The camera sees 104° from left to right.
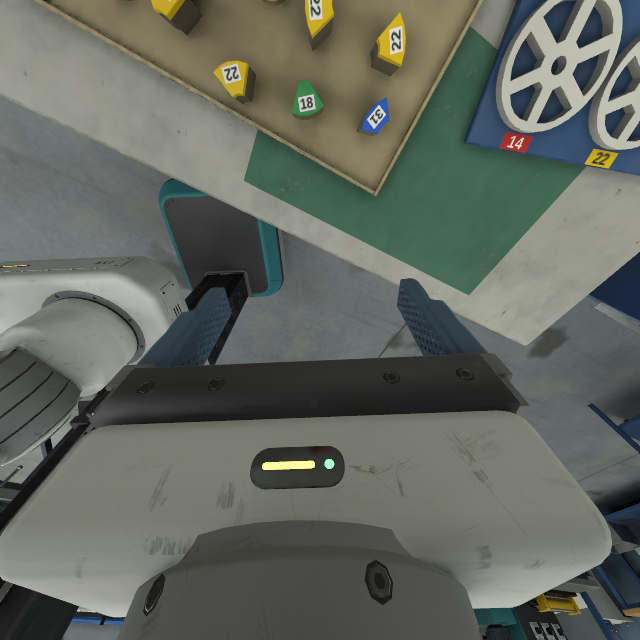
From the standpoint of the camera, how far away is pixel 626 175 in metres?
0.35

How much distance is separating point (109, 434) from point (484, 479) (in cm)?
8.2

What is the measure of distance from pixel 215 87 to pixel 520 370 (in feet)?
7.41

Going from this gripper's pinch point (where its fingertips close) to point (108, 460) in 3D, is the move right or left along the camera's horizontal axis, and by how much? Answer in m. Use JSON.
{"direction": "left", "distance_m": 0.041}

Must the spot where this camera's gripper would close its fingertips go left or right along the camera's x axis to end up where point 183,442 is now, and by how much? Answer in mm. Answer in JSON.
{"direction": "left", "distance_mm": 26}

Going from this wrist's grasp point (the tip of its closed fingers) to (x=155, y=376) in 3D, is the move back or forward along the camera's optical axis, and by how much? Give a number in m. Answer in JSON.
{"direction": "back", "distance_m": 0.087}

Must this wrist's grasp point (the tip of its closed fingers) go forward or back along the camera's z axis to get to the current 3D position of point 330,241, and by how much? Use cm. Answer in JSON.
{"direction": "forward", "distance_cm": 23.4}

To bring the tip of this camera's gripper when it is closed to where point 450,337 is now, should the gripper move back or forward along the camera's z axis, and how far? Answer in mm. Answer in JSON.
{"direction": "back", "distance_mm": 59}

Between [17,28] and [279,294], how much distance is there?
3.880 feet

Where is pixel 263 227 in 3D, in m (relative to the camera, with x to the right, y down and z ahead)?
(-0.222, -0.364, 0.980)

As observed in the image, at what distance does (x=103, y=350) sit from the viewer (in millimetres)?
395

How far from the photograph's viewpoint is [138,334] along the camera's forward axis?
45.0 centimetres

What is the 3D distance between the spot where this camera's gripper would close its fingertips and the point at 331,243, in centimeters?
26.0

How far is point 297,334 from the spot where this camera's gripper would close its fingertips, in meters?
1.44

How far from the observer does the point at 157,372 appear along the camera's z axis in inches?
3.04

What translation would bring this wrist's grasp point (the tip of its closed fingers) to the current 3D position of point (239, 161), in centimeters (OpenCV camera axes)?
(-10.4, -19.9, 17.3)

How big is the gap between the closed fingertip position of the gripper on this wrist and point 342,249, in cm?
26.4

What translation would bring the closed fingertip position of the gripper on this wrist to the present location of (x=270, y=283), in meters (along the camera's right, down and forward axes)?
(-0.215, -0.146, 0.941)

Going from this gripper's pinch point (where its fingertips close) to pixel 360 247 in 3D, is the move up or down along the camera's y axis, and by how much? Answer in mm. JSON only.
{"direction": "up", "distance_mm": 102}

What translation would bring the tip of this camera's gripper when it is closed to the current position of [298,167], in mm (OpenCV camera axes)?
(-25, -193, 177)
